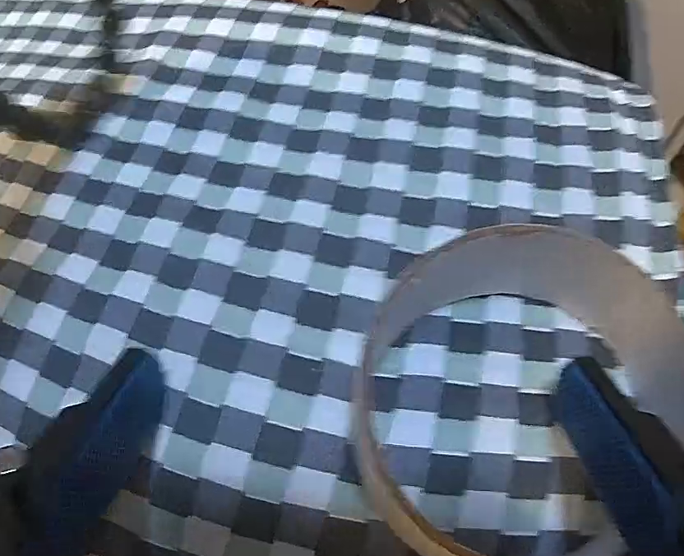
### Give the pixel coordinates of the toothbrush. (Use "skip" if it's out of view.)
skip

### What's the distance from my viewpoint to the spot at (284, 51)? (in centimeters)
I'd say 18.0 centimeters.

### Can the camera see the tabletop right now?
Yep

